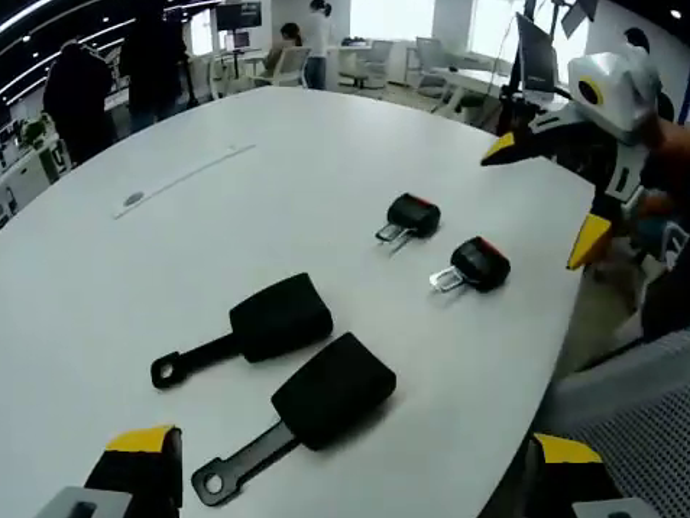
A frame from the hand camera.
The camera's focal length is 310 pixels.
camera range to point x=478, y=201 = 41 cm
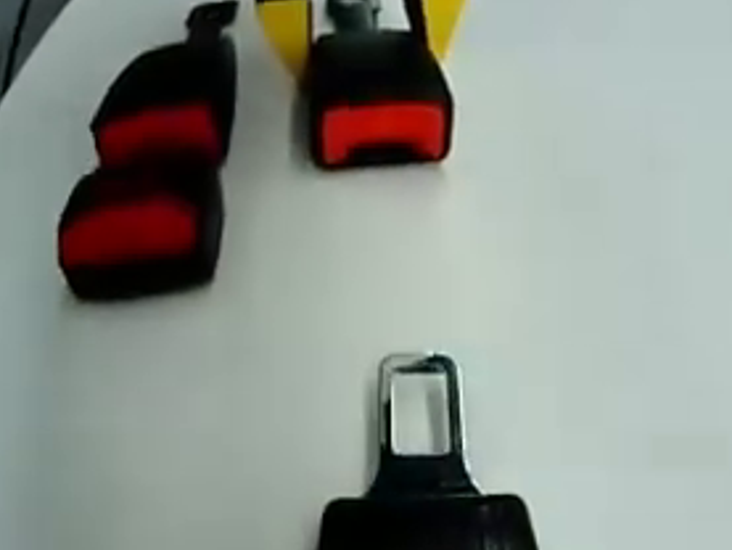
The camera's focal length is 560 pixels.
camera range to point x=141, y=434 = 15 cm
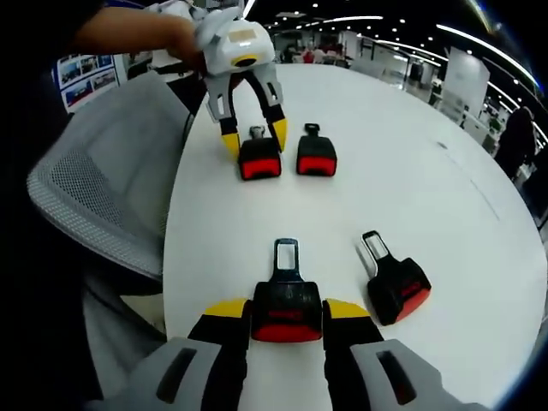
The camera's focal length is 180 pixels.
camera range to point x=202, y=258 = 17 cm
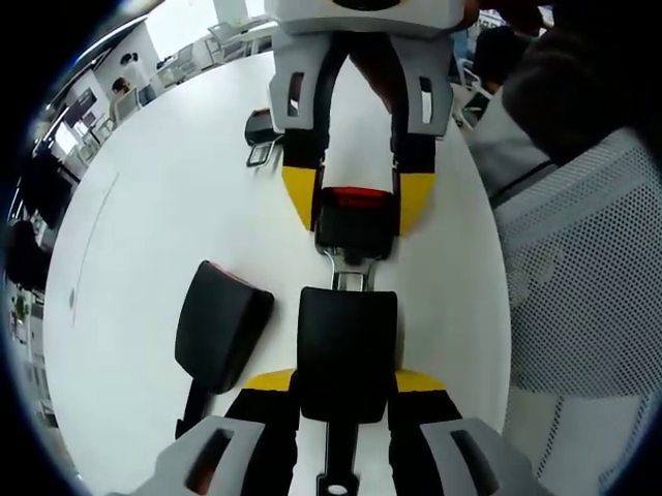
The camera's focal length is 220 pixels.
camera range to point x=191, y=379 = 12 cm
